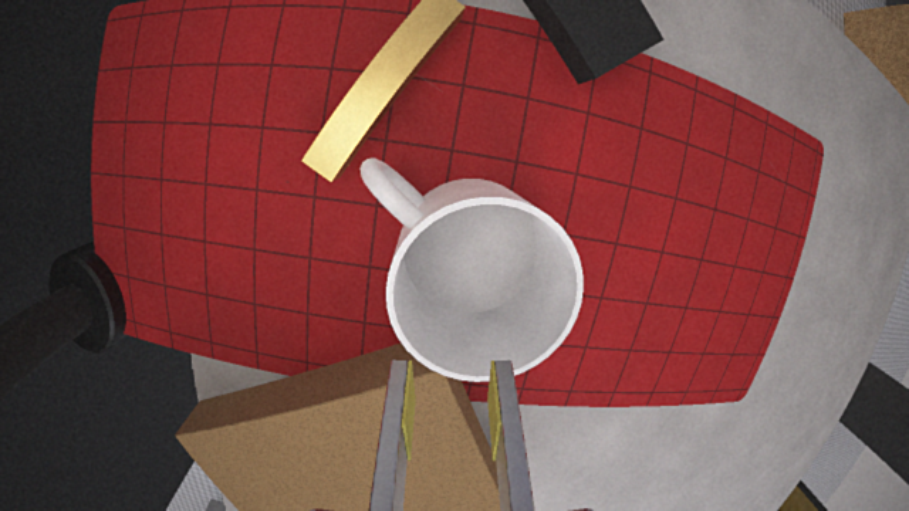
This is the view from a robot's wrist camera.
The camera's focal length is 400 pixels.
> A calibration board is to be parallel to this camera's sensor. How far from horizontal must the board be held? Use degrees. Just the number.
17
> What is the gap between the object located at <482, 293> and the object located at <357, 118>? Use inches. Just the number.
0.6
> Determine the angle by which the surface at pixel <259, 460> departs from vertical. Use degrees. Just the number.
90
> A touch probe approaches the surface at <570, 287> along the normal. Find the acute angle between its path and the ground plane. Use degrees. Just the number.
1
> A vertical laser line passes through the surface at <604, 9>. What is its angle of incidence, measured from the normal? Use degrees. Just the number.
0
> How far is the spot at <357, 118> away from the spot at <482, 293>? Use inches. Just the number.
5.2
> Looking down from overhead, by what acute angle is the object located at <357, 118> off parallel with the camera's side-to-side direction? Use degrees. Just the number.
53
